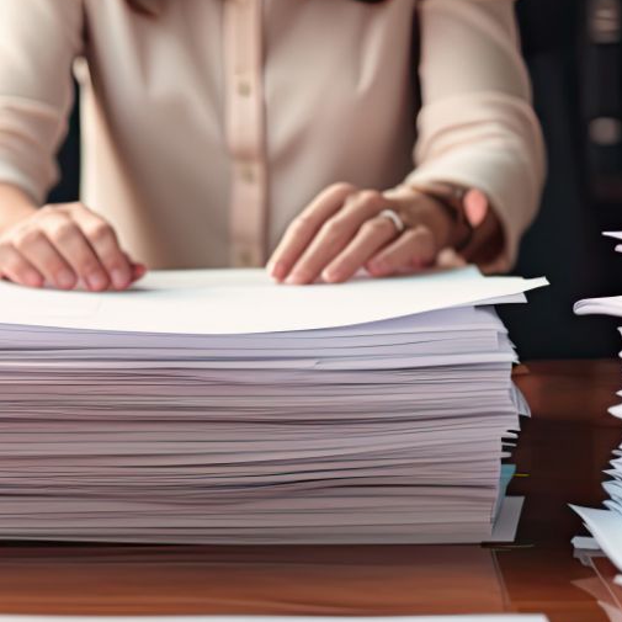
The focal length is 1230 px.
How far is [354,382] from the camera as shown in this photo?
1.49 ft

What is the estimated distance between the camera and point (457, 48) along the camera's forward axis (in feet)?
4.63

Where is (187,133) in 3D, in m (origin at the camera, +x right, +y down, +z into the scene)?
(-0.15, -0.22, 1.52)

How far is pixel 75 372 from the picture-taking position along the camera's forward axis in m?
0.44

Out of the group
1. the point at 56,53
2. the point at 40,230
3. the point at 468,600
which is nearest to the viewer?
the point at 468,600

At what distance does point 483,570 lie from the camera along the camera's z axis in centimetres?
42

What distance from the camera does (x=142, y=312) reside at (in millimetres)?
516

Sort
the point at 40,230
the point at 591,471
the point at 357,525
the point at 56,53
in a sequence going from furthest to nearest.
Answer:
the point at 56,53
the point at 40,230
the point at 591,471
the point at 357,525

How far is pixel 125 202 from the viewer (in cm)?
160

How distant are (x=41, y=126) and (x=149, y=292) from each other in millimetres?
798

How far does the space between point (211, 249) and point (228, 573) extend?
1165 millimetres

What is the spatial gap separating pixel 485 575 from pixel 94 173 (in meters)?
1.28

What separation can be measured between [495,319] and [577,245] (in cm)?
119

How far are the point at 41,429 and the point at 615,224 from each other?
2.44 m

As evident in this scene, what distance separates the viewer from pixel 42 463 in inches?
17.6

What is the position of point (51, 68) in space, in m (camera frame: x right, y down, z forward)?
(-0.30, -0.28, 1.41)

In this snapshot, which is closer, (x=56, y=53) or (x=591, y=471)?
(x=591, y=471)

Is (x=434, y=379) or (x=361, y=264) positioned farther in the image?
(x=361, y=264)

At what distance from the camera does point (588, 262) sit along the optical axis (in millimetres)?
1625

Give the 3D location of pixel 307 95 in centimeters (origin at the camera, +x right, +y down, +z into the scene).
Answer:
(0, -26, 151)

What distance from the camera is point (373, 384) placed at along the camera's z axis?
1.49 feet

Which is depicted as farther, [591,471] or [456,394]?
[591,471]

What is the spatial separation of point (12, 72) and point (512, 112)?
56cm
